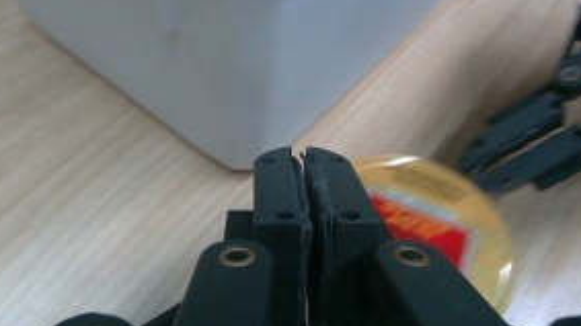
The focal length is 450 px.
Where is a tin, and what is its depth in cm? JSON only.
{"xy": [438, 224], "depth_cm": 13.8}
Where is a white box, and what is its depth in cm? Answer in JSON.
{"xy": [233, 27], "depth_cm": 11.5}
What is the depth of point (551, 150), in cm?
15.9
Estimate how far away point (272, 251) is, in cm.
7.9
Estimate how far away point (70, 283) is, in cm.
15.8
